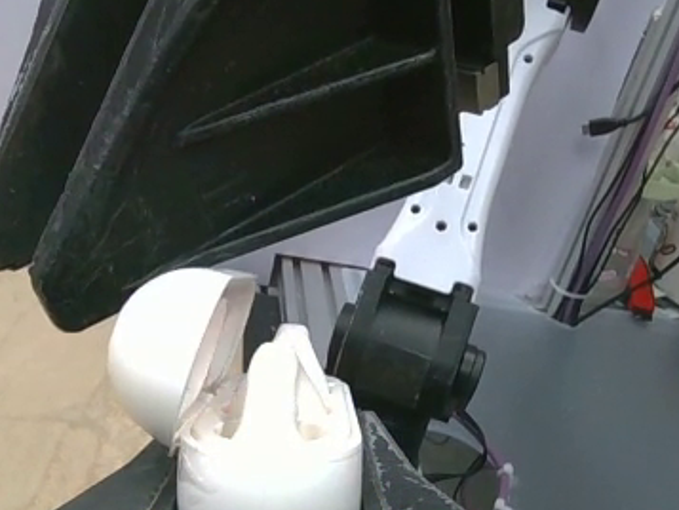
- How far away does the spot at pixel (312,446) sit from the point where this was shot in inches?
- 3.5 inches.
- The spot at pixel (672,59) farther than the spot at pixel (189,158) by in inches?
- 21.4 inches.
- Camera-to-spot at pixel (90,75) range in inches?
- 5.6 inches.
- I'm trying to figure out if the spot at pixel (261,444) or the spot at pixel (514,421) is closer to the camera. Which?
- The spot at pixel (261,444).
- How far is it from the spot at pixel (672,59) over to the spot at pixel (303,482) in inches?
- 26.8 inches.
